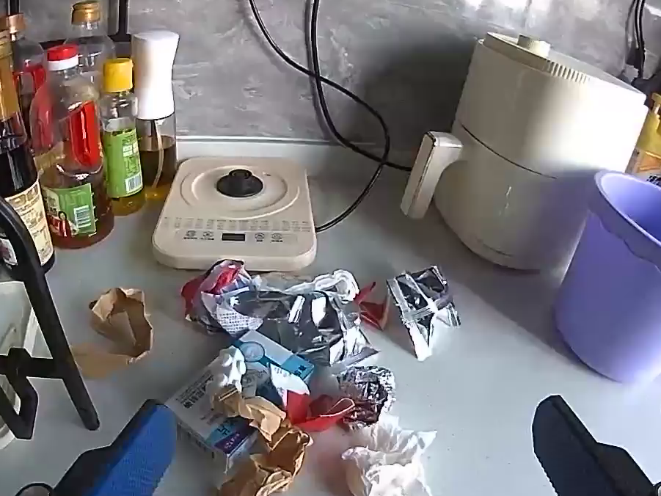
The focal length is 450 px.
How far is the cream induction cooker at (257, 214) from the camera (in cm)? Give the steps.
Physical size ≈ 17.1 cm
Opposite edges: (161, 213), (312, 215)
Size in pixels = √((312 - 161)² + (215 - 213)²) = 151 px
Distance from the camera = focal length × physical size / size in pixels = 450 × 17.1 / 151 = 51.0 cm
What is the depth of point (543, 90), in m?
0.401
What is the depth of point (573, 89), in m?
0.390
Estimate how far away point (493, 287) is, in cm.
50.5
